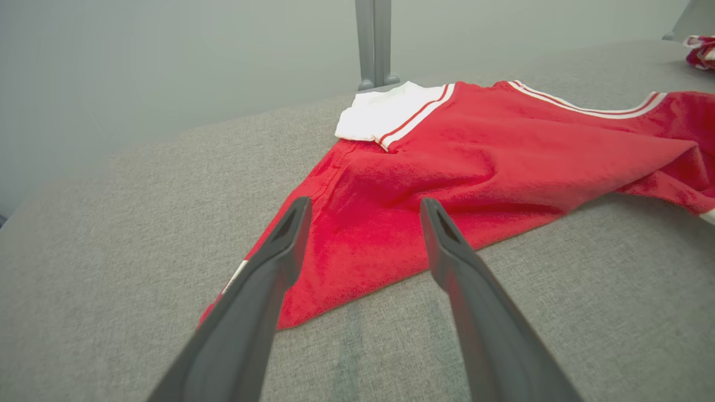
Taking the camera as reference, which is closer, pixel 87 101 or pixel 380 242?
pixel 380 242

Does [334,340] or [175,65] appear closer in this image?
[334,340]

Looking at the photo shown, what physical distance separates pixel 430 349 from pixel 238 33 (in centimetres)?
61.5

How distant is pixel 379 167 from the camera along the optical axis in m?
0.182

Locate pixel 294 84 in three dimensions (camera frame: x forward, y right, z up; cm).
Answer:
(62.6, -14.3, 24.9)

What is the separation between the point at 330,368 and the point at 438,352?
0.199 feet

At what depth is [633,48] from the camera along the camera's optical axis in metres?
0.417

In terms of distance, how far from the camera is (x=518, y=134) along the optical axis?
0.724 feet

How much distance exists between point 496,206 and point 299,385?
0.167 meters

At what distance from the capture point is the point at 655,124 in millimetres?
247

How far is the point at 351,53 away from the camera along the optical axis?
2.021ft

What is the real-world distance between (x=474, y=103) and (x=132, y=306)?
0.357 m

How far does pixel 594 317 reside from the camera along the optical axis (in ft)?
0.506

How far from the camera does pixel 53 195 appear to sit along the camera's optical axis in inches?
11.15

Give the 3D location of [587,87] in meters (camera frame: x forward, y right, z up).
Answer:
(0.324, 0.285, 0.128)

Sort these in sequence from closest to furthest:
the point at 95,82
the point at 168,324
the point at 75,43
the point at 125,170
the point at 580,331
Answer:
1. the point at 580,331
2. the point at 168,324
3. the point at 125,170
4. the point at 75,43
5. the point at 95,82

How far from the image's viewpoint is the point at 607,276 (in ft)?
0.552
